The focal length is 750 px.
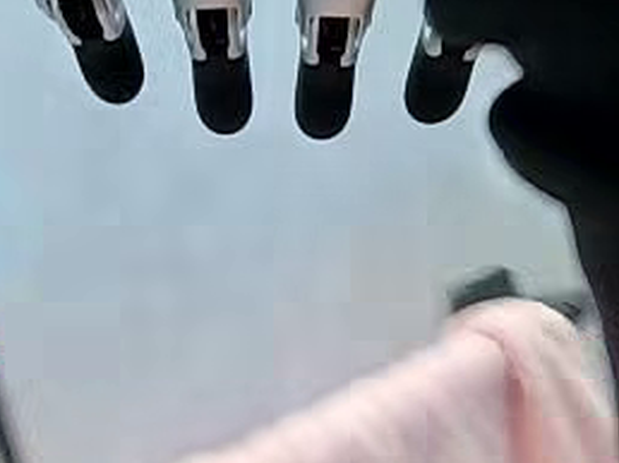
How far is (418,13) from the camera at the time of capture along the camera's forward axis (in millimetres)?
516

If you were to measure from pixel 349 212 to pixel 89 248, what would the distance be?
156mm

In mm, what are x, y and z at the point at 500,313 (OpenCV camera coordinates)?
(93, 40, 371)

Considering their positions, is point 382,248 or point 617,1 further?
point 382,248

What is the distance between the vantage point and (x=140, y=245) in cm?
33.3

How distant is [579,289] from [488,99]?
0.491 feet

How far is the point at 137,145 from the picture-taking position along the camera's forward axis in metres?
0.347

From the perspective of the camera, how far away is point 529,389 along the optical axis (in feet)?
1.164

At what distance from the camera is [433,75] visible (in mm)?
180

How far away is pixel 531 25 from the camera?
64 mm

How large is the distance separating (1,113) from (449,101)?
20.3 centimetres

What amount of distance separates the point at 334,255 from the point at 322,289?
2.2 centimetres

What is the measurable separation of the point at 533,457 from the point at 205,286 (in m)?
0.172

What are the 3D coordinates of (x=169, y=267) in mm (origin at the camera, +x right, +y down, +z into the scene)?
(-64, 17, 338)

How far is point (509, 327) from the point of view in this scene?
0.364 m

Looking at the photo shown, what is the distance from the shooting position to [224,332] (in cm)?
34.7

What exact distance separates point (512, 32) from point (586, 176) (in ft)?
0.047

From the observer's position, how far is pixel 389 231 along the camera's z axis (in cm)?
43.7

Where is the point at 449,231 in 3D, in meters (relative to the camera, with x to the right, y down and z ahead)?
(0.087, 0.000, 0.470)
